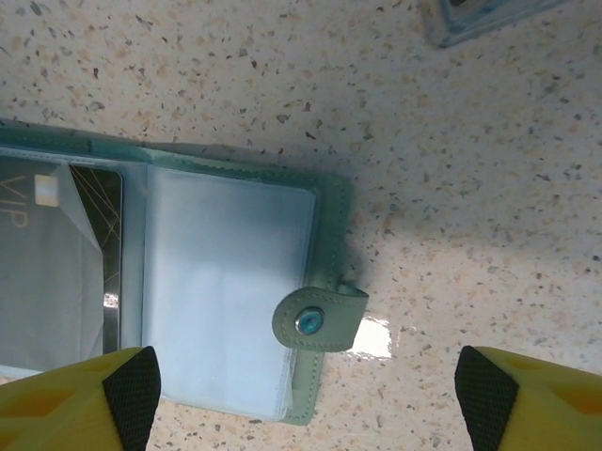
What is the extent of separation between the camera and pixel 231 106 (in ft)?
0.443

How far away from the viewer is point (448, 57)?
12.6 centimetres

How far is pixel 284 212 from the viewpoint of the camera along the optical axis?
130 mm

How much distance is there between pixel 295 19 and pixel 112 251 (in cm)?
10.6

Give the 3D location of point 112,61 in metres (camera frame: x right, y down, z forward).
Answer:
(-0.070, -0.062, 0.135)

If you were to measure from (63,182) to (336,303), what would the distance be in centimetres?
10.5

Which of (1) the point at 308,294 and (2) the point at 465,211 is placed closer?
(1) the point at 308,294

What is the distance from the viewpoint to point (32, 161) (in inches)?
5.08

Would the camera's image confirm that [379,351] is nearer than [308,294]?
No

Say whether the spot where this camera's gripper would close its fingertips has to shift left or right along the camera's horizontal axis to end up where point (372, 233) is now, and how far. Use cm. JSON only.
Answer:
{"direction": "right", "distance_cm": 2.5}

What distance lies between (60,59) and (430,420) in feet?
0.679

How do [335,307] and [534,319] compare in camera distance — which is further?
[534,319]

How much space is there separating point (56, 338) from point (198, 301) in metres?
0.060

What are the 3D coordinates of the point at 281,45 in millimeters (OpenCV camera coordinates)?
(-7, -65, 129)

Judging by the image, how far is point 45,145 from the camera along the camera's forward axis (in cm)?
14.2

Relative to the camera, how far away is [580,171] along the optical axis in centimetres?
13.1

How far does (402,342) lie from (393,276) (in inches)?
1.14

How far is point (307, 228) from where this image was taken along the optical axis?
130 mm

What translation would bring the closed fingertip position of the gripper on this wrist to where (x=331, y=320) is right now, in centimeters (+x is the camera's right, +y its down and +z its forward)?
(0.8, -0.5, 2.8)

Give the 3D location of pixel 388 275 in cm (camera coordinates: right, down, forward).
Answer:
(3.4, 1.8, 14.5)

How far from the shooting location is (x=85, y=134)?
0.141 meters

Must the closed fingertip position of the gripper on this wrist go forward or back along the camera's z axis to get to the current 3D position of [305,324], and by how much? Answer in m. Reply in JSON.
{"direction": "forward", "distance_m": 0.023}

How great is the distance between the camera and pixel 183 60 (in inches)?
5.22

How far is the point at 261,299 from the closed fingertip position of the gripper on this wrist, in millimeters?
49

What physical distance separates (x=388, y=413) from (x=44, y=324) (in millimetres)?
146
